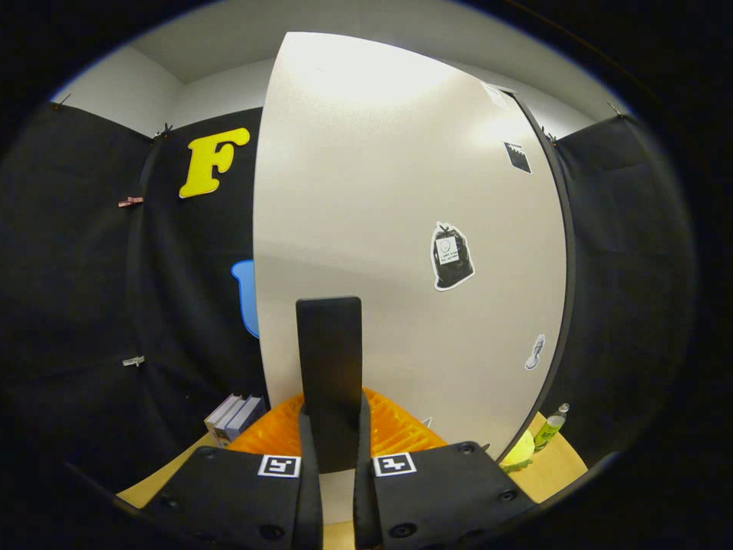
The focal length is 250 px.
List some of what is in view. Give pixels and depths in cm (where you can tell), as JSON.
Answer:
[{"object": "white shoe cabinet door", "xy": [393, 191]}, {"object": "black upright door handle", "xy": [329, 351], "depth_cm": 11.5}, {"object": "orange ribbed rack", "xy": [397, 428]}, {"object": "green bottle", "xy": [550, 426]}, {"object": "wooden table", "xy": [561, 466]}]

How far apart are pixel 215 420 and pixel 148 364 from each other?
1.802 ft

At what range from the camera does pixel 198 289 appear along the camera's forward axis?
26.06 inches

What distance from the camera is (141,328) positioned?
1.991ft

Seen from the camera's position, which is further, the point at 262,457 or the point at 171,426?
the point at 171,426

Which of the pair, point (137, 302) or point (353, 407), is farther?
point (137, 302)

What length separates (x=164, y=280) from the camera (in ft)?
2.08

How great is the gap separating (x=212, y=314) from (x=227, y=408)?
0.37 metres

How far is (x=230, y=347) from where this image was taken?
2.172 feet

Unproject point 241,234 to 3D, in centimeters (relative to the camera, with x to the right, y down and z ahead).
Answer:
(-37.8, -14.5, 68.9)

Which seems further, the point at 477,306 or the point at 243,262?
the point at 243,262

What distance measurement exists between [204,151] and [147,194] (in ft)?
1.00

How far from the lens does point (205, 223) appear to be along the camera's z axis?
2.225ft

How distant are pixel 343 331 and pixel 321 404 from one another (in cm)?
4.6

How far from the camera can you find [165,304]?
0.63 m

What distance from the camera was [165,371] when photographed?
0.60 meters

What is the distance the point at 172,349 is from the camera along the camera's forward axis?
2.043ft

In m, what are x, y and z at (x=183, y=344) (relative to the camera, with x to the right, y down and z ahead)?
(-0.596, 0.262, 0.634)
